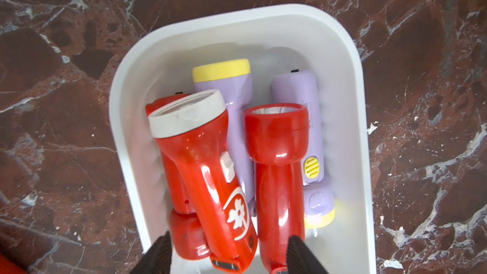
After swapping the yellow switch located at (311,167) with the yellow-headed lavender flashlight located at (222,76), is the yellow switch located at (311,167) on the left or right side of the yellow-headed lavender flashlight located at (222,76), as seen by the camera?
left

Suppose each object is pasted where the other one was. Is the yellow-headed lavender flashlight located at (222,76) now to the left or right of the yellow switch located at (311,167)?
right

